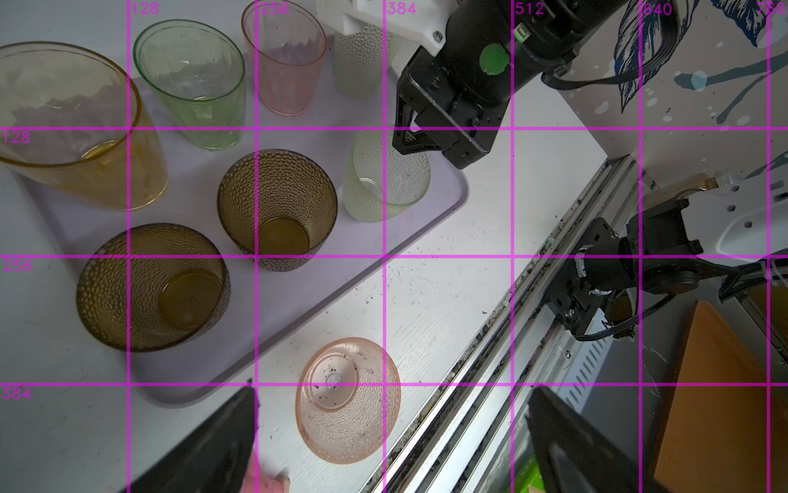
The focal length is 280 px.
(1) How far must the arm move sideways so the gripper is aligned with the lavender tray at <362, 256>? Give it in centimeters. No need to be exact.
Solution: 3cm left
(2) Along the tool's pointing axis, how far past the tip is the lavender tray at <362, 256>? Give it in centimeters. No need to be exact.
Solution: approximately 20cm
